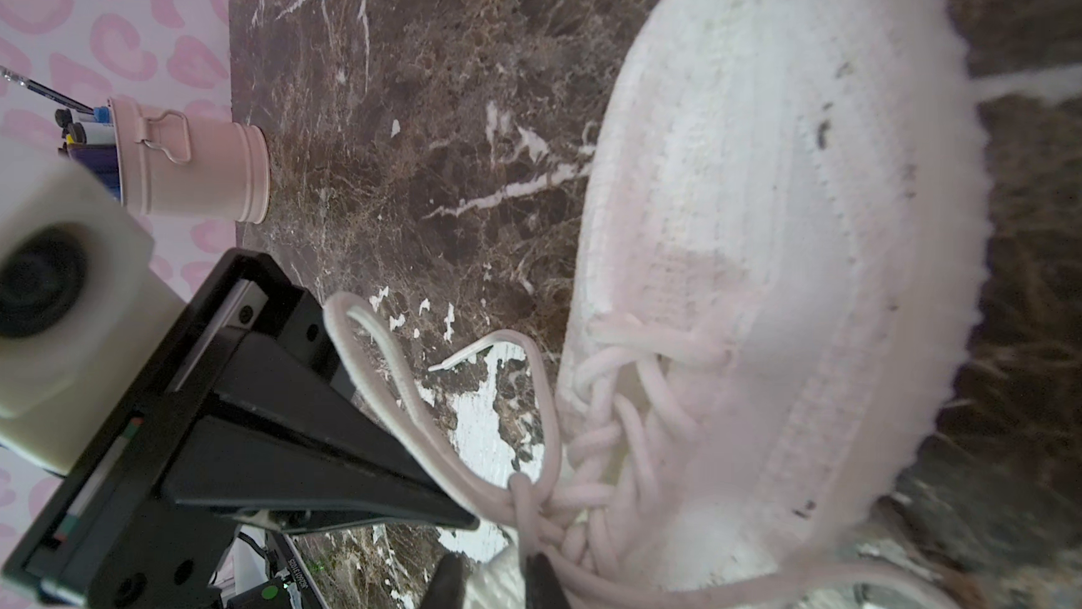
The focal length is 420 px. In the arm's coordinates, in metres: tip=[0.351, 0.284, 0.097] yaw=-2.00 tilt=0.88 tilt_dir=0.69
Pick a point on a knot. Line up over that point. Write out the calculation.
Knot: pixel (521, 484)
Going straight down, the gripper lands at: (535, 549)
Error right in the image ~ -0.009 m
Error up in the image ~ 0.011 m
Image right, in the arm's axes = (cos(yaw), sin(yaw)) = (cos(-2.00), sin(-2.00)) = (-0.416, -0.909)
Image up, in the arm's axes = (-sin(yaw), cos(yaw)) = (0.909, -0.416)
Move = error right * image right + error up * image up = -0.009 * (-0.416, -0.909) + 0.011 * (0.909, -0.416) = (0.014, 0.004) m
New position = tip + move = (0.351, 0.284) + (0.014, 0.004) = (0.365, 0.288) m
Distance to move = sqrt(0.014**2 + 0.004**2) = 0.015 m
Already lined up (within 0.02 m)? 0.015 < 0.02, so yes
